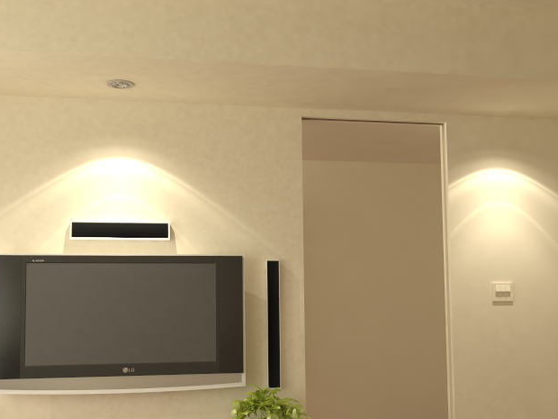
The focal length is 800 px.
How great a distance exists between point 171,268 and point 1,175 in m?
1.09

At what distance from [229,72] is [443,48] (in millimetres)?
1151

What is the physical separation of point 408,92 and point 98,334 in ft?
7.31

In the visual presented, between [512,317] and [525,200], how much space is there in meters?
0.76

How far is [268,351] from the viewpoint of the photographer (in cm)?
466

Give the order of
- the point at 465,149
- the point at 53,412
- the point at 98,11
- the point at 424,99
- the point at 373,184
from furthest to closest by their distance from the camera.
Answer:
the point at 373,184
the point at 465,149
the point at 424,99
the point at 53,412
the point at 98,11

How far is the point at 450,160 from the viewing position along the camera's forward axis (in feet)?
16.7

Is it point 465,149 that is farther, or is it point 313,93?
point 465,149

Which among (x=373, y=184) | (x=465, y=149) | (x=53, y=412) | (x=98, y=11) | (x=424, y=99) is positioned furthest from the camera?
(x=373, y=184)

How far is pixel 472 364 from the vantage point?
4909mm

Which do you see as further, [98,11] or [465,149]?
[465,149]

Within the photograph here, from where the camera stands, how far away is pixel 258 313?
15.5 ft

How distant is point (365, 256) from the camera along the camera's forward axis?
27.1 ft

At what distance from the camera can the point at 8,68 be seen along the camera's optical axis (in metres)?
4.19

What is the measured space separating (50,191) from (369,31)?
2001 mm

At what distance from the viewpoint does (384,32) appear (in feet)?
14.0

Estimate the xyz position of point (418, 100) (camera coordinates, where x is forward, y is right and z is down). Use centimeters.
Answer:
(479, 84, -65)

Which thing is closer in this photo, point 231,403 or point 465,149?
point 231,403

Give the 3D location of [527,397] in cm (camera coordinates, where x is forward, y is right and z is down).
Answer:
(494, 157, 119)

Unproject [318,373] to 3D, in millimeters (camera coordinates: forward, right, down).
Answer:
(7992, 396, 1658)

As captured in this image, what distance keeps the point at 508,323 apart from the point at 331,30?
2179mm

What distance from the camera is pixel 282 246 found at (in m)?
4.81

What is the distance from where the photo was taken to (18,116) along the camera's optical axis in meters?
4.65
